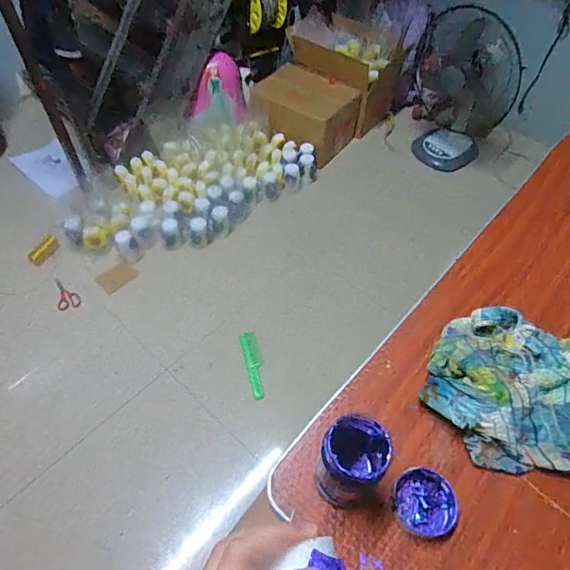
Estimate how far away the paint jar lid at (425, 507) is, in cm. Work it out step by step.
Endpoints: (425, 467), (425, 538)
Actual size ≈ 6.8 cm
Size in the image = 538 - 467 = 71 px
Focal length ≈ 440 px
Distance = focal length * actual size / size in the image = 440 * 6.8 / 71 = 42.1 cm
